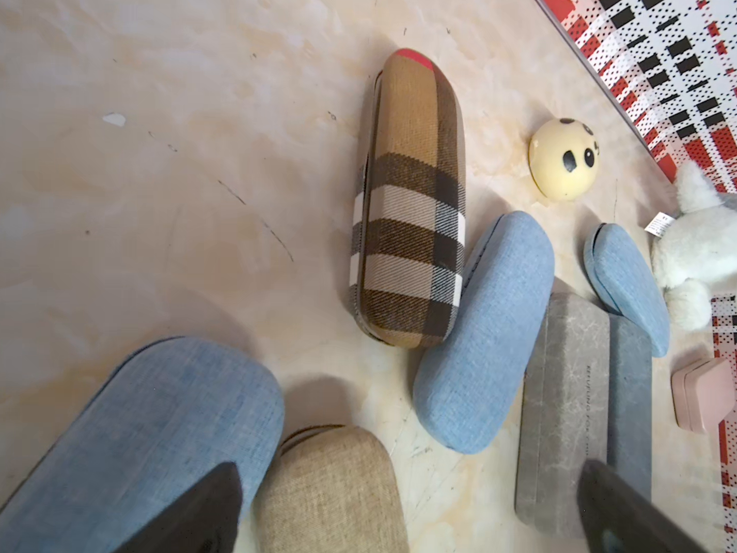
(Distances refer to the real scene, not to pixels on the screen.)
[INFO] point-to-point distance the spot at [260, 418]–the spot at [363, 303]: 63mm.
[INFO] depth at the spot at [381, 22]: 234mm.
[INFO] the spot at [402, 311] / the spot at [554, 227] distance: 225mm.
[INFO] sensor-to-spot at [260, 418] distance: 134mm.
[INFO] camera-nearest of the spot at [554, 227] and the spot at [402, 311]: The spot at [402, 311].
